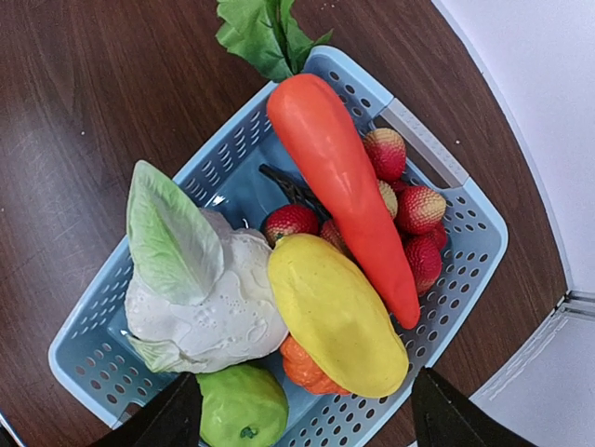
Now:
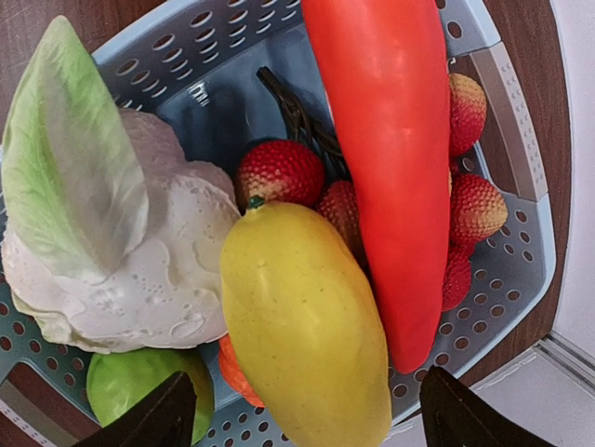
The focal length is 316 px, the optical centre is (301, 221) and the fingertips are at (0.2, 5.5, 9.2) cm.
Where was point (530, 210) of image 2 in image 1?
[463, 193]
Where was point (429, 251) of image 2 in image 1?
[382, 234]
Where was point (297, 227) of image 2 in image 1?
[304, 240]
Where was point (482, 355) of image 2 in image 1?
[471, 305]
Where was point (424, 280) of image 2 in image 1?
[386, 252]
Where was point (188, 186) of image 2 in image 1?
[241, 239]
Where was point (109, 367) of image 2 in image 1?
[205, 385]
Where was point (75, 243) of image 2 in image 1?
[189, 275]
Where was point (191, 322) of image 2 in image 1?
[259, 327]
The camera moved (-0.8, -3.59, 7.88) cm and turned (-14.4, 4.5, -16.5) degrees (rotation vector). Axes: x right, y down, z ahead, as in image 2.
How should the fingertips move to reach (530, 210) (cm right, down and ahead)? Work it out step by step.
Match in image 1: (463, 193)
Lens distortion: too large to triangulate
Estimated depth ≈ 13.4 cm
Right of the camera ≈ 11.8 cm
Down from the camera ≈ -0.5 cm
Offset = (right, down, depth) - fingertips = (11.8, -0.5, 13.4) - (0.2, 5.5, 9.2) = (11.6, -6.0, 4.2) cm
Is that point where the fingertips would close? no
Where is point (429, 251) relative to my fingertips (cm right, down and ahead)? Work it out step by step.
Match in image 1: (382, 234)
Lens distortion: small
Without the rotation = (382, 234) rotated by (14.4, -4.5, 16.5) degrees = (362, 174)
Parallax in y = 174 - 251 = -77 px
Pixels from centre = 174 - 221 = -47 px
Depth = (focal length · move down - pixels from centre · move ahead) / parallax = (316 · (-3.59) - (-47) · 7.88) / (-77) = (-1134.44 - (-370.36)) / (-77) = -764.08 / (-77) = 9.9 cm
Right of the camera ≈ 4.2 cm
Down from the camera ≈ 1.0 cm
Offset = (right, down, depth) - fingertips = (4.2, 1.0, 9.9) - (0.2, 5.5, 9.2) = (4.0, -4.5, 0.7) cm
Is that point where the fingertips would close? no
